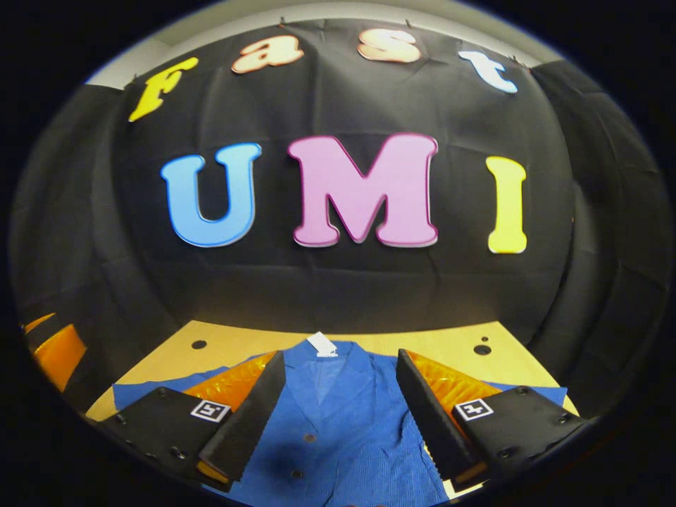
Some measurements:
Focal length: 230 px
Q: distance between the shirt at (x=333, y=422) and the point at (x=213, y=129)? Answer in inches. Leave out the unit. 34.4
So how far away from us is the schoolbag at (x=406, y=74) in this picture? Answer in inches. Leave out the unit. schoolbag not found
